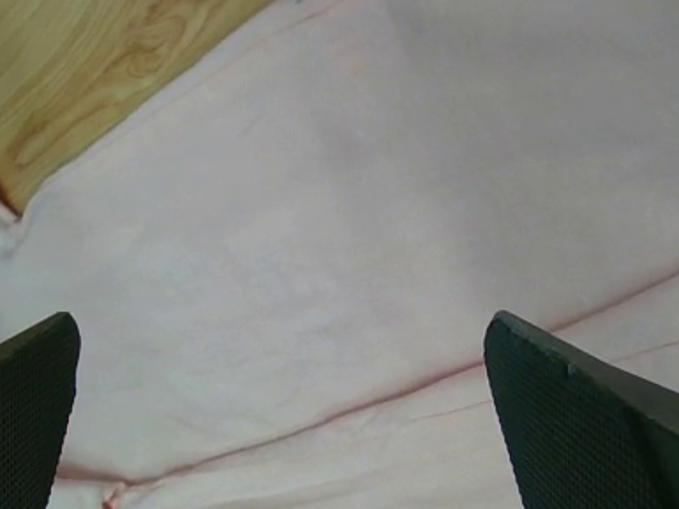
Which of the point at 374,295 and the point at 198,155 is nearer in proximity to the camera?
the point at 374,295

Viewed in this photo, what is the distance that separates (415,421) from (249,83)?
0.158 m

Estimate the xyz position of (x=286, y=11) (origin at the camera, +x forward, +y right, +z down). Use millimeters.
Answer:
(257, -20, -93)

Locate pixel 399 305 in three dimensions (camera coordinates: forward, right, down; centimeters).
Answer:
(27.7, 2.4, 2.0)

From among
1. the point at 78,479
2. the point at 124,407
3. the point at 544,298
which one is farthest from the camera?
the point at 78,479

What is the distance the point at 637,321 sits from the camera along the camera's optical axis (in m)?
0.228

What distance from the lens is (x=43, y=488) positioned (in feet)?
0.406

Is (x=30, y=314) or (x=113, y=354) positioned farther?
(x=30, y=314)

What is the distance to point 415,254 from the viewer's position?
0.867 feet

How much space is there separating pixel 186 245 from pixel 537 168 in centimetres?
17.6

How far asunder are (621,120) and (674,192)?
0.087 ft

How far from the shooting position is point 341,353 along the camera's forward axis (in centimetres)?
30.3

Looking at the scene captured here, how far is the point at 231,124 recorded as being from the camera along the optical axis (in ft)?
0.952

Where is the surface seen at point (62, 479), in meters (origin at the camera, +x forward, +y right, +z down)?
(0.497, -0.206, 0.168)

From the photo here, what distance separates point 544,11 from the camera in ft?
0.688

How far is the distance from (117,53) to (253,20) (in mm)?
85

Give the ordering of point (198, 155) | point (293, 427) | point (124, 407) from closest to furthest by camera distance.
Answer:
point (198, 155), point (293, 427), point (124, 407)

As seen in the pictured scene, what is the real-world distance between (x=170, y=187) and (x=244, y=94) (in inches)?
2.73

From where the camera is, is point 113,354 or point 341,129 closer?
point 341,129

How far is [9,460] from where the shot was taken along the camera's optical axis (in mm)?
109

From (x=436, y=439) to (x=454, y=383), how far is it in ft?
0.103

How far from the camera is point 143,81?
0.311m

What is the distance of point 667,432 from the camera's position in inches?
3.40
